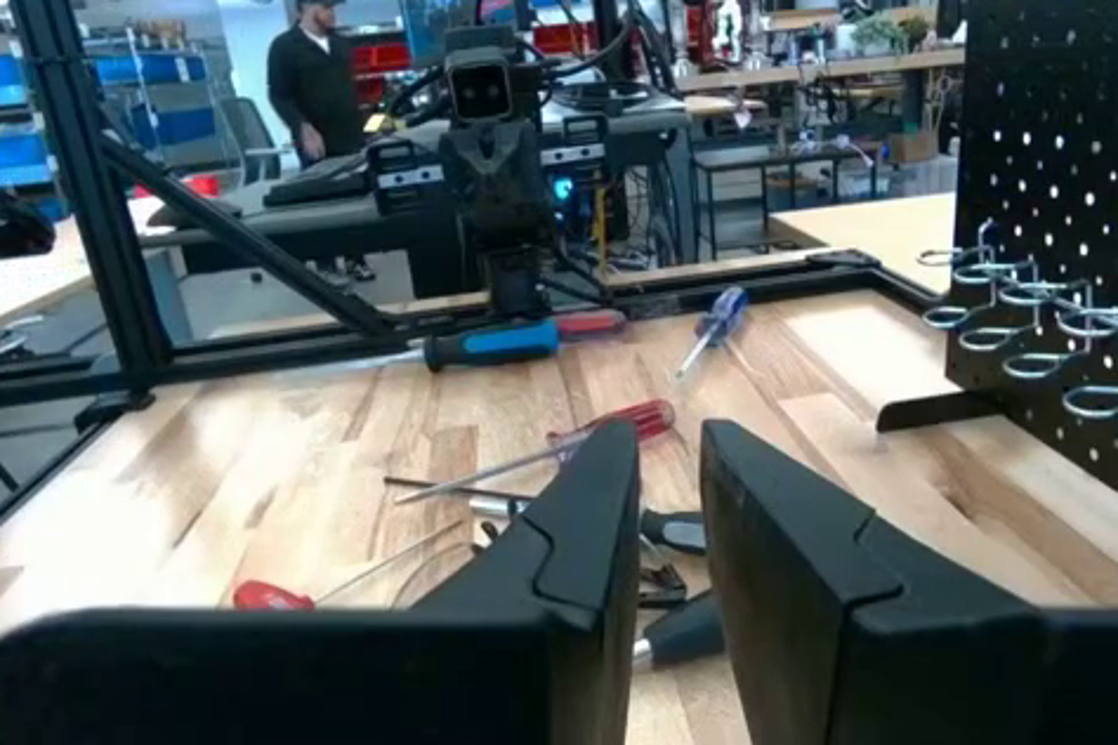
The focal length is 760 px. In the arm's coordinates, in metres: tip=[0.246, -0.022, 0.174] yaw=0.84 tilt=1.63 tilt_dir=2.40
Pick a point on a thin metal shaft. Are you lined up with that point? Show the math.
Thin metal shaft: at (451, 529)
Spot straight below the gripper: below the picture
Gap right in the picture ≈ -0.110 m
Gap up in the picture ≈ 0.268 m
Picture right, in the arm's axes = (cos(yaw), sin(yaw)) = (cos(0.84), sin(0.84)) = (0.667, 0.745)
Picture up, in the arm's axes = (-sin(yaw), cos(yaw)) = (-0.745, 0.667)
Move = gap right × picture right + gap up × picture up = -0.110 × (0.667, 0.745) + 0.268 × (-0.745, 0.667) = (-0.273, 0.097) m
New position = tip + move = (0.246, -0.022) + (-0.273, 0.097) = (-0.027, 0.075) m
Length of the move = √((-0.273)² + 0.097²) = 0.290 m
Lined up (within 0.02 m)? 0.290 ≥ 0.02, so no
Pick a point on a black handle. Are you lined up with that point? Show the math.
Black handle: at (675, 531)
Spot straight below the gripper: below the picture
Gap right in the picture ≈ 0.011 m
Gap up in the picture ≈ 0.239 m
Picture right, in the arm's axes = (cos(yaw), sin(yaw)) = (cos(0.84), sin(0.84)) = (0.667, 0.745)
Picture up, in the arm's axes = (-sin(yaw), cos(yaw)) = (-0.745, 0.667)
Move = gap right × picture right + gap up × picture up = 0.011 × (0.667, 0.745) + 0.239 × (-0.745, 0.667) = (-0.171, 0.168) m
New position = tip + move = (0.246, -0.022) + (-0.171, 0.168) = (0.075, 0.146) m
Length of the move = √((-0.171)² + 0.168²) = 0.240 m
Lined up (within 0.02 m)? 0.240 ≥ 0.02, so no
